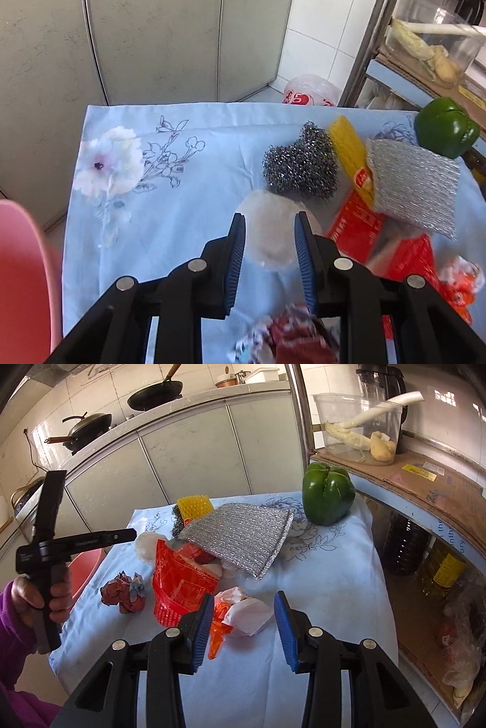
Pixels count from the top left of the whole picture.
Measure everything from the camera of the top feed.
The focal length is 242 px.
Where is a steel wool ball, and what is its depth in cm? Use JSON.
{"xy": [301, 164], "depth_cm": 19.8}
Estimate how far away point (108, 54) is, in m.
0.430
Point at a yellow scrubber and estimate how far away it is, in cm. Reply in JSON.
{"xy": [348, 144], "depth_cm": 18.7}
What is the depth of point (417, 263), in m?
0.124
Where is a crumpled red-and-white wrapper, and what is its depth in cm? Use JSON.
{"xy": [289, 352], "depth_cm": 10.1}
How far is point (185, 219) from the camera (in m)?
0.186
